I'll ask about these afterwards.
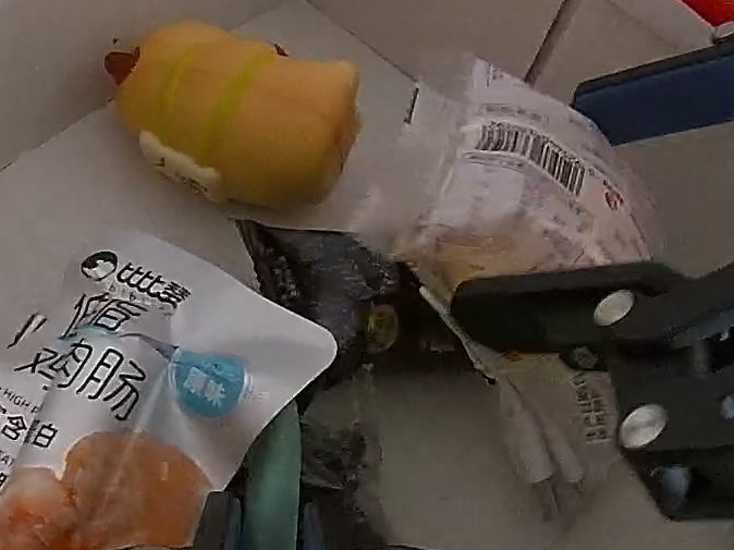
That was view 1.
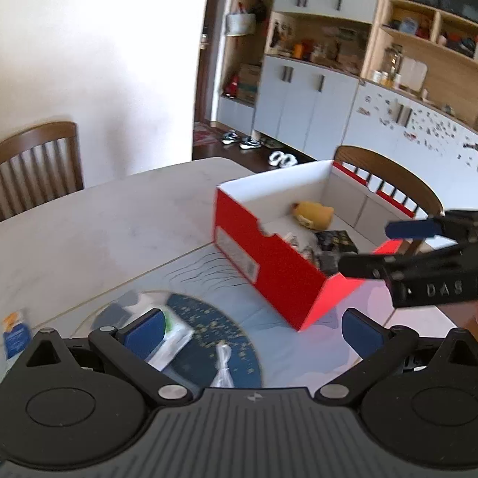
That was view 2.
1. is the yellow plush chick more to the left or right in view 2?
Right.
